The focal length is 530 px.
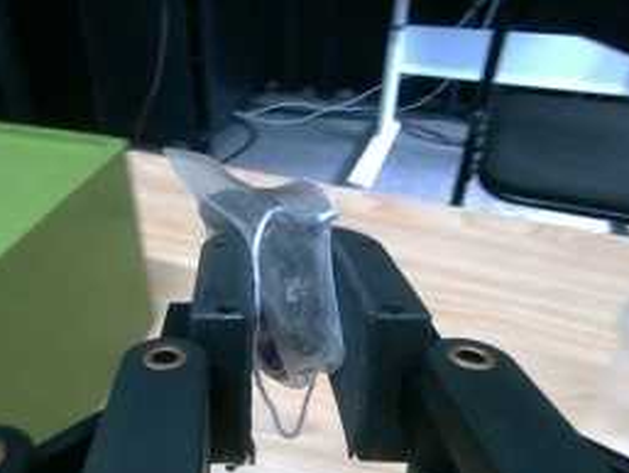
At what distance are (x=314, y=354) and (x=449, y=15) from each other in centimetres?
205.2

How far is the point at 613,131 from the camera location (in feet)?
3.307

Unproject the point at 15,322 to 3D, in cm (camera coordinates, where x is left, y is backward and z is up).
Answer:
(12.0, -19.8, -3.5)

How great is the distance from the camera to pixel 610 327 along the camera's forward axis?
362mm

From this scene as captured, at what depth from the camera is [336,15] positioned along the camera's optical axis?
2069mm

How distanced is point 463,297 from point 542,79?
1.524 meters

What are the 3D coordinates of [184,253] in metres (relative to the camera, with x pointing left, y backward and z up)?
(0.100, -0.400, -0.013)

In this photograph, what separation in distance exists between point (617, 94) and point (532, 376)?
63.70 inches

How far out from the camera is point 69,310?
23.5 centimetres

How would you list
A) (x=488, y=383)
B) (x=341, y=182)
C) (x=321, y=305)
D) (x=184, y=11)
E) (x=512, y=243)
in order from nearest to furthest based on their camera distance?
(x=488, y=383)
(x=321, y=305)
(x=512, y=243)
(x=184, y=11)
(x=341, y=182)

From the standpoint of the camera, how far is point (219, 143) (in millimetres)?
1917

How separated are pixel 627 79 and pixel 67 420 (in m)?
1.802

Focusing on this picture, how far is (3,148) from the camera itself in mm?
263

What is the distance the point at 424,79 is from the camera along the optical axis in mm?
2074

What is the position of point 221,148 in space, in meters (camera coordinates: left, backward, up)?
(0.336, -1.883, 0.314)

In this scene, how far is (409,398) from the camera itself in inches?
3.11

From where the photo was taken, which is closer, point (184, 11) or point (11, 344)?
point (11, 344)

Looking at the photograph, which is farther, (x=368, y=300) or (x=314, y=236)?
(x=314, y=236)

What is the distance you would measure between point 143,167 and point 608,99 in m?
1.619

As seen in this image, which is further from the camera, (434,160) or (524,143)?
(434,160)

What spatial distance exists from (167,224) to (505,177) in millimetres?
622

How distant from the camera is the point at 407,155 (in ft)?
6.033

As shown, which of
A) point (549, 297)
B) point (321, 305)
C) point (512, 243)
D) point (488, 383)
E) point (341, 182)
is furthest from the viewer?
point (341, 182)
